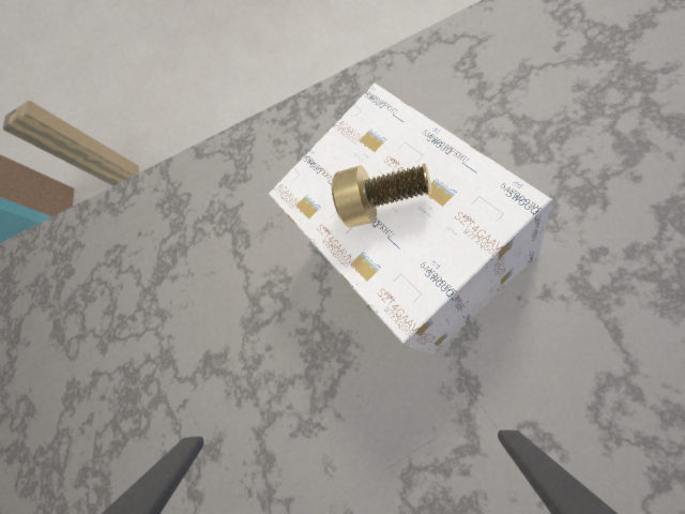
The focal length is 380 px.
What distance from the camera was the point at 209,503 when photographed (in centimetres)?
28.3

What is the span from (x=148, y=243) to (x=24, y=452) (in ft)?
0.780

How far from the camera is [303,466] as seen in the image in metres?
0.265

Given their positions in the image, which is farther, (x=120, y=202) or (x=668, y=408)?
(x=120, y=202)

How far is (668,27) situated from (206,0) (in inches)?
74.27

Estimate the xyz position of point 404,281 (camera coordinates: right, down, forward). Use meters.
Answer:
(0.031, 0.012, 0.191)

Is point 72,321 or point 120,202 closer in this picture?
point 72,321

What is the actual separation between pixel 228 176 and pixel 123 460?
0.899 feet

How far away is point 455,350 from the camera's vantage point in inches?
9.81

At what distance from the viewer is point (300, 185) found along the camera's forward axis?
9.26 inches

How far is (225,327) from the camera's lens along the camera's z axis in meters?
0.327

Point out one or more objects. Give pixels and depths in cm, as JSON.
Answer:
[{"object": "bolt", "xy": [378, 191], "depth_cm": 18.9}, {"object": "box", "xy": [423, 238], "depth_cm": 19.4}]

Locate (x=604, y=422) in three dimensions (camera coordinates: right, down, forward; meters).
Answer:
(0.145, 0.091, 0.208)

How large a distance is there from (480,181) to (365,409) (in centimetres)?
16.8

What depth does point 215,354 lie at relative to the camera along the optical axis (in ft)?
1.056

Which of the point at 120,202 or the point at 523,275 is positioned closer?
the point at 523,275

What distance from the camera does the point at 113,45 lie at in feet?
6.092

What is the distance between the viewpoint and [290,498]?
261mm
